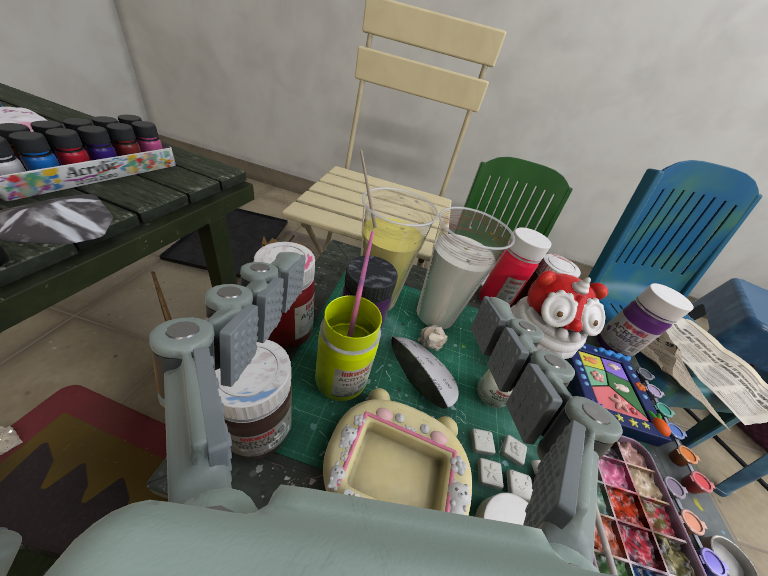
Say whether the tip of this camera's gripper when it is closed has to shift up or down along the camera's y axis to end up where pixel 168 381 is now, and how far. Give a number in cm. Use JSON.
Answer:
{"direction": "down", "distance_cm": 1.7}

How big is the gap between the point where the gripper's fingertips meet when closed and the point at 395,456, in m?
0.209

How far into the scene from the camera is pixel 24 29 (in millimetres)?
1015

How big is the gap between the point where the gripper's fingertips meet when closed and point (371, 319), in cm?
15.9

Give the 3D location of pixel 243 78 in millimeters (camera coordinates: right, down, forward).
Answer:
(-630, -939, 1297)

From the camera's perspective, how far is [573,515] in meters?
0.060

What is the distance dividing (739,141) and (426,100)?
1142mm

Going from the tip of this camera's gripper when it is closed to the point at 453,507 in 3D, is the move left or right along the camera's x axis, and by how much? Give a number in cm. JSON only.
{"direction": "right", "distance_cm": 5.4}

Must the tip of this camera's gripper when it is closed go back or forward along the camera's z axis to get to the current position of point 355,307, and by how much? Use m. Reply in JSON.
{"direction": "forward", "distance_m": 0.144}

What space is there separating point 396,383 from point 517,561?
1.088 ft

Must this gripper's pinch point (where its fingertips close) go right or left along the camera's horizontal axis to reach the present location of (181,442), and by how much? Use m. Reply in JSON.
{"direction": "left", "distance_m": 0.046}

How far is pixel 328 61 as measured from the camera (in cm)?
118.4

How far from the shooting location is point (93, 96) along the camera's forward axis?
4.150ft

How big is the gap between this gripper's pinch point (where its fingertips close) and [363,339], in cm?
12.1

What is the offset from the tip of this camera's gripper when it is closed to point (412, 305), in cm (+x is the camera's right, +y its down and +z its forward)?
(4.2, 2.1, 32.3)

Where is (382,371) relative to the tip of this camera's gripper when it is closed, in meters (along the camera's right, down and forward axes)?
(-0.006, 0.099, 0.220)

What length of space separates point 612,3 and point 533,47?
0.749 ft

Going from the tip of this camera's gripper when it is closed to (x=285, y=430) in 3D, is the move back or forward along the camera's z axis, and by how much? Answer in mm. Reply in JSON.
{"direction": "forward", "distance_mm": 119}

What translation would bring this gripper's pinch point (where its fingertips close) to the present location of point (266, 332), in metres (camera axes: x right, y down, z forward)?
(-0.051, 0.011, -0.033)

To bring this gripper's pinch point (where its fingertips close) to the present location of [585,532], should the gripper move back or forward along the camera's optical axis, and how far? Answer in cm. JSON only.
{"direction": "back", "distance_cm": 8.7}
